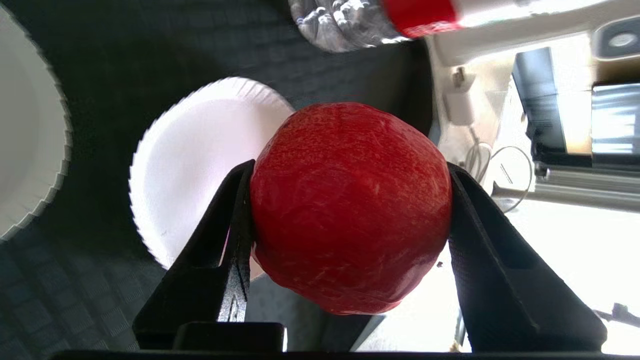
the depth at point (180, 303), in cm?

6.5 centimetres.

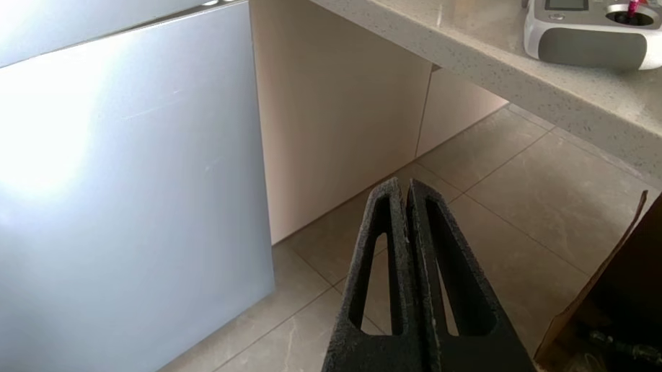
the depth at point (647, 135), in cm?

38.1 centimetres.

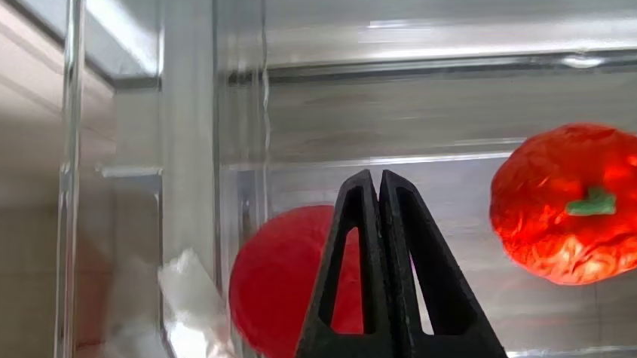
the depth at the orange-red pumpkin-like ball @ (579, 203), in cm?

19.5 centimetres.

